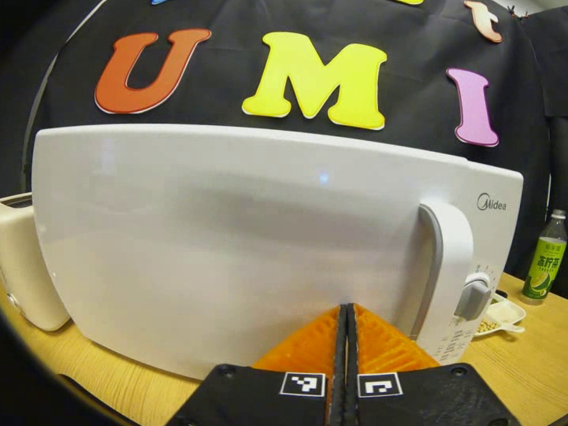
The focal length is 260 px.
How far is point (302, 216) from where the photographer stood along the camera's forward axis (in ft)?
0.43

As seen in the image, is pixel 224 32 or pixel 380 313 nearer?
pixel 380 313

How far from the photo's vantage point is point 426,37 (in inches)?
19.47

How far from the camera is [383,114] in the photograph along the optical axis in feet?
1.77

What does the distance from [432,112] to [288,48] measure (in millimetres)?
427

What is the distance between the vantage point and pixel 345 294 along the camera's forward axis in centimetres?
14.1

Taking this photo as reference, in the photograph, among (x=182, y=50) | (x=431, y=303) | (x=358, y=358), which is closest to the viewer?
(x=358, y=358)

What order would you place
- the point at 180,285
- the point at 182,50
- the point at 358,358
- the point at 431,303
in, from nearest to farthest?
the point at 358,358, the point at 431,303, the point at 180,285, the point at 182,50

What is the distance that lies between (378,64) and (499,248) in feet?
2.02

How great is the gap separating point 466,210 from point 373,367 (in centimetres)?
12.0

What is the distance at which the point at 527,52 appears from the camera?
0.45 meters

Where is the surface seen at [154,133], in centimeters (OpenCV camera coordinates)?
(-7.6, -4.7, 12.1)

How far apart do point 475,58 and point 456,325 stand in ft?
2.94

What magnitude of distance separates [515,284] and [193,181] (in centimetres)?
61.9

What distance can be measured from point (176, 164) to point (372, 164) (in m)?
0.10

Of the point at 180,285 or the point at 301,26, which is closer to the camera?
the point at 180,285

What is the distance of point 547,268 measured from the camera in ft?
0.79

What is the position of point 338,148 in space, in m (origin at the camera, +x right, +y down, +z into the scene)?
(0.027, -0.037, 0.122)

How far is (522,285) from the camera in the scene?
343 mm

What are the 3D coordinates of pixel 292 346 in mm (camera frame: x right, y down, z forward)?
(0, 71, 103)

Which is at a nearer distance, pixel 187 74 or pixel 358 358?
pixel 358 358

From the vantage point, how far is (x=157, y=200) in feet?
0.42

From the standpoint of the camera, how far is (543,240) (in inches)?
10.08
